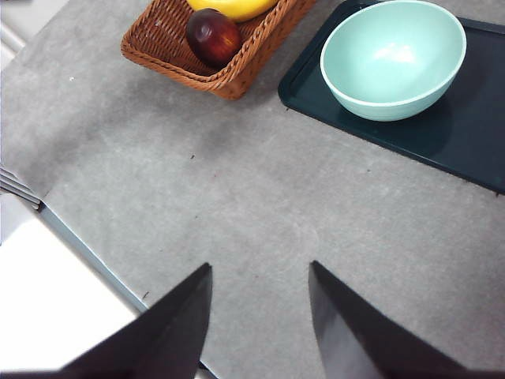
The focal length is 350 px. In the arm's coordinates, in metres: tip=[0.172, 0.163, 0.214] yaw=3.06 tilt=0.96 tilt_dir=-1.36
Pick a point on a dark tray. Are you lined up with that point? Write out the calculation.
Dark tray: at (456, 137)
Going straight down, the gripper lands at: (350, 343)
Error right in the picture ≈ 0.113 m
Error up in the picture ≈ 0.163 m
Picture right, in the arm's axes = (cos(yaw), sin(yaw)) = (cos(3.06), sin(3.06)) = (-0.997, 0.082)
Picture up, in the arm's axes = (-sin(yaw), cos(yaw)) = (-0.082, -0.997)
Move = error right × picture right + error up × picture up = 0.113 × (-0.997, 0.082) + 0.163 × (-0.082, -0.997) = (-0.126, -0.153) m
Target = tip + move = (0.172, 0.163) + (-0.126, -0.153) = (0.046, 0.010) m
Distance to move = √((-0.126)² + (-0.153)²) = 0.198 m
Lined up (within 0.02 m)? 0.198 ≥ 0.02, so no
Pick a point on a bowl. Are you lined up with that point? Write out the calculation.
Bowl: at (393, 57)
Going straight down, the gripper lands at: (350, 343)
Error right in the picture ≈ 0.079 m
Error up in the picture ≈ 0.263 m
Picture right, in the arm's axes = (cos(yaw), sin(yaw)) = (cos(3.06), sin(3.06)) = (-0.997, 0.082)
Picture up, in the arm's axes = (-sin(yaw), cos(yaw)) = (-0.082, -0.997)
Move = error right × picture right + error up × picture up = 0.079 × (-0.997, 0.082) + 0.263 × (-0.082, -0.997) = (-0.100, -0.256) m
Target = tip + move = (0.172, 0.163) + (-0.100, -0.256) = (0.072, -0.093) m
Distance to move = √((-0.100)² + (-0.256)²) = 0.275 m
Lined up (within 0.02 m)? 0.275 ≥ 0.02, so no
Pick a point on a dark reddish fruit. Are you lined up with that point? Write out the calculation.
Dark reddish fruit: at (213, 35)
Going straight down, the gripper lands at: (350, 343)
Error right in the picture ≈ -0.101 m
Error up in the picture ≈ 0.311 m
Picture right, in the arm's axes = (cos(yaw), sin(yaw)) = (cos(3.06), sin(3.06)) = (-0.997, 0.082)
Picture up, in the arm's axes = (-sin(yaw), cos(yaw)) = (-0.082, -0.997)
Move = error right × picture right + error up × picture up = -0.101 × (-0.997, 0.082) + 0.311 × (-0.082, -0.997) = (0.075, -0.318) m
Target = tip + move = (0.172, 0.163) + (0.075, -0.318) = (0.247, -0.155) m
Distance to move = √(0.075² + (-0.318)²) = 0.327 m
Lined up (within 0.02 m)? 0.327 ≥ 0.02, so no
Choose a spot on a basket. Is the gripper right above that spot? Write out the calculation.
Basket: at (153, 43)
Going straight down, the gripper lands at: (350, 343)
Error right in the picture ≈ -0.201 m
Error up in the picture ≈ 0.365 m
Picture right, in the arm's axes = (cos(yaw), sin(yaw)) = (cos(3.06), sin(3.06)) = (-0.997, 0.082)
Picture up, in the arm's axes = (-sin(yaw), cos(yaw)) = (-0.082, -0.997)
Move = error right × picture right + error up × picture up = -0.201 × (-0.997, 0.082) + 0.365 × (-0.082, -0.997) = (0.170, -0.380) m
Target = tip + move = (0.172, 0.163) + (0.170, -0.380) = (0.342, -0.217) m
Distance to move = √(0.170² + (-0.380)²) = 0.416 m
Lined up (within 0.02 m)? 0.416 ≥ 0.02, so no
